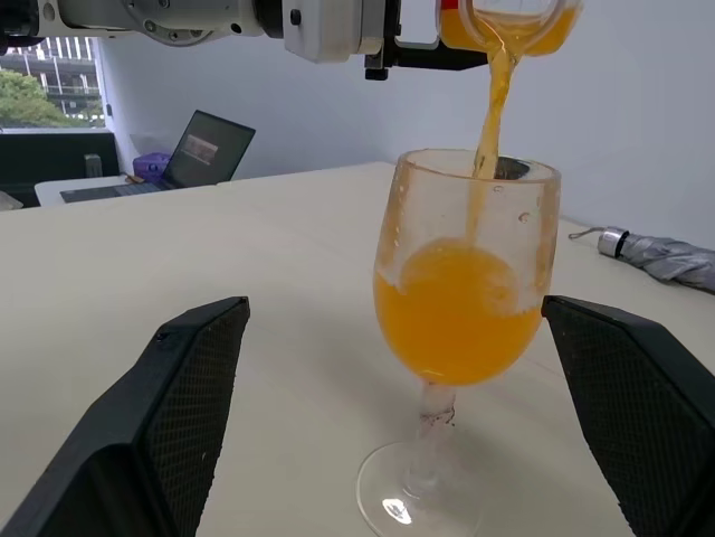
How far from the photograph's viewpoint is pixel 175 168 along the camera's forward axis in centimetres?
108.4

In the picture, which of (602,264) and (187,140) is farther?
(187,140)

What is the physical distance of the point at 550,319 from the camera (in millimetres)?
103

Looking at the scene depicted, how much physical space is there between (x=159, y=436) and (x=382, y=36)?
19.9 centimetres

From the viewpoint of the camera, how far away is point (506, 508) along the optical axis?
0.23 metres

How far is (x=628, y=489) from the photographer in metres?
0.07

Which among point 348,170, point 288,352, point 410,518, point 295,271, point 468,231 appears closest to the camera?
point 468,231

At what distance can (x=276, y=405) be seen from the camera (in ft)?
0.95

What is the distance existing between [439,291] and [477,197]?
37 mm

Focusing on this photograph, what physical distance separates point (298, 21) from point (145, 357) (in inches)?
6.87

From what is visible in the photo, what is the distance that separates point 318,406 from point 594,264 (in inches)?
16.29

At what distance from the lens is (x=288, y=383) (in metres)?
0.31

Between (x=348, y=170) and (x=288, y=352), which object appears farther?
(x=348, y=170)

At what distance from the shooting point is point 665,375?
66 millimetres

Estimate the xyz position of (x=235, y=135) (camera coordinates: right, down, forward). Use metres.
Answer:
(-0.271, -0.314, 1.021)

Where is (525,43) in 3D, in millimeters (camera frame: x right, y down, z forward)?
(70, -91, 175)

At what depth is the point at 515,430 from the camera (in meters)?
0.28
